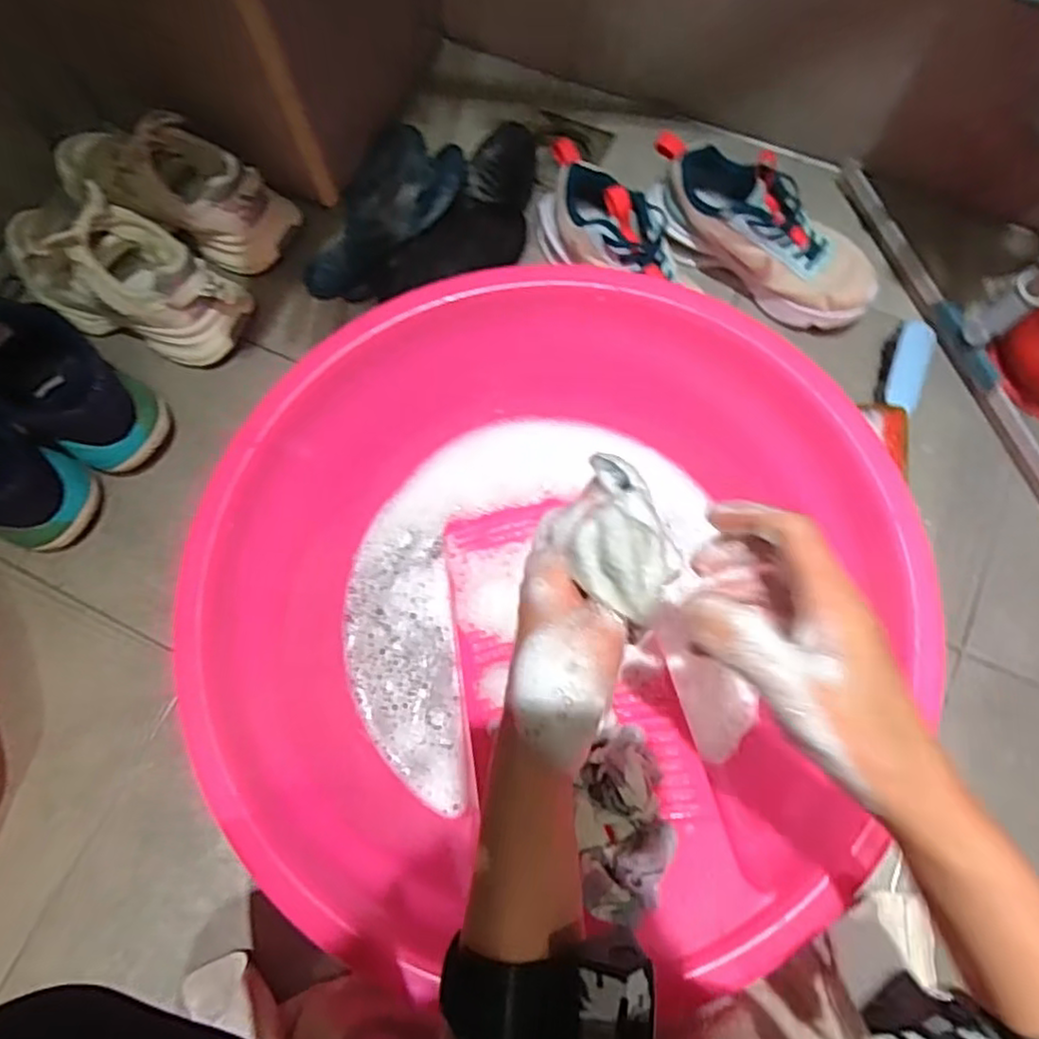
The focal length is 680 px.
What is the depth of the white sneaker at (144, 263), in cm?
68.7
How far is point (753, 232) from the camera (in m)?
0.634
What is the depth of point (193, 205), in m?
0.670
